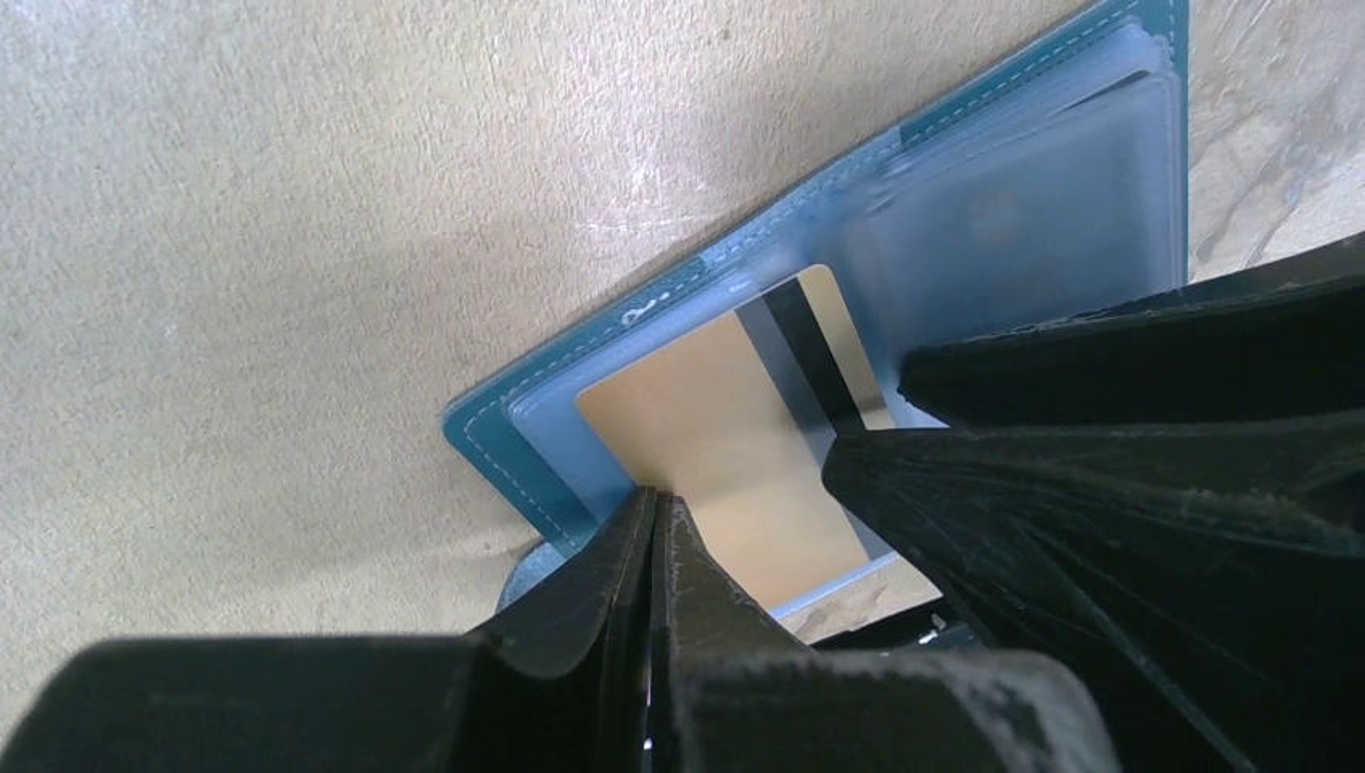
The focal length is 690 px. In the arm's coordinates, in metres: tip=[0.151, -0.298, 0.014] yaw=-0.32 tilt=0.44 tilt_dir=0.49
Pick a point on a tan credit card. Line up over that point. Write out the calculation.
Tan credit card: at (718, 417)
Where the gripper would land: (645, 483)
Offset right in the picture ≈ 0.014 m
Offset up in the picture ≈ 0.019 m
Picture right, in the arm's axes = (cos(yaw), sin(yaw)) = (cos(-0.32), sin(-0.32)) = (0.949, -0.315)
Picture up, in the arm's axes = (-sin(yaw), cos(yaw)) = (0.315, 0.949)
Move = offset right × picture right + offset up × picture up = 0.014 × (0.949, -0.315) + 0.019 × (0.315, 0.949) = (0.019, 0.014) m
Target = tip + move = (0.151, -0.298) + (0.019, 0.014) = (0.170, -0.284) m
Length of the move = √(0.019² + 0.014²) = 0.024 m
Lined up already (within 0.02 m)? 0.024 ≥ 0.02, so no
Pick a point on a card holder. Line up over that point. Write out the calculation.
Card holder: at (992, 221)
Where the gripper would land: (645, 483)
Offset right in the picture ≈ 0.068 m
Offset up in the picture ≈ 0.057 m
Picture right, in the arm's axes = (cos(yaw), sin(yaw)) = (cos(-0.32), sin(-0.32)) = (0.949, -0.315)
Picture up, in the arm's axes = (-sin(yaw), cos(yaw)) = (0.315, 0.949)
Move = offset right × picture right + offset up × picture up = 0.068 × (0.949, -0.315) + 0.057 × (0.315, 0.949) = (0.082, 0.033) m
Target = tip + move = (0.151, -0.298) + (0.082, 0.033) = (0.233, -0.265) m
Length of the move = √(0.082² + 0.033²) = 0.088 m
Lined up already (within 0.02 m)? 0.088 ≥ 0.02, so no
